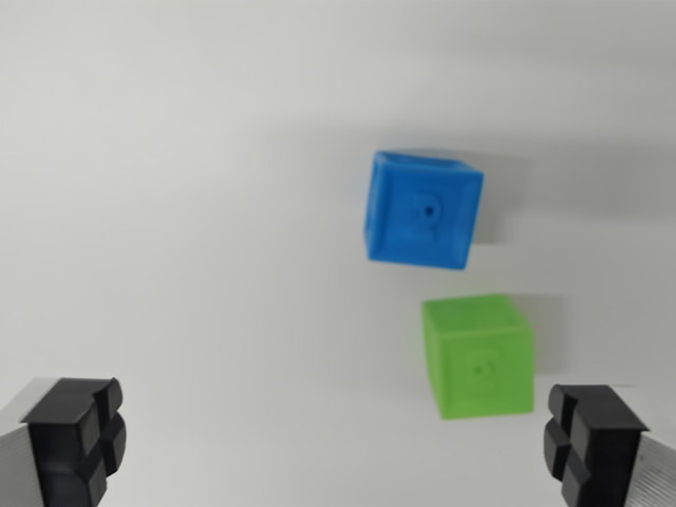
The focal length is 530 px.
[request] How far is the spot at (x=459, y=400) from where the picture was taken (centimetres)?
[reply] Estimated at 31.3 cm.
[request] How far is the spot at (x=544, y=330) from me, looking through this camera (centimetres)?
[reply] Roughly 35.6 cm from the viewpoint.
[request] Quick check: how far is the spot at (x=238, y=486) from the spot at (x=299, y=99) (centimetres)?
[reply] About 27.5 cm.
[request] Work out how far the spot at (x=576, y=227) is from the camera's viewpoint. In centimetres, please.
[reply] I'd say 33.8 cm.
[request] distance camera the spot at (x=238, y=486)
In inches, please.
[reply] That's 15.4 in.
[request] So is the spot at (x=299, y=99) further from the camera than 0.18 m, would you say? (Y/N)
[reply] Y
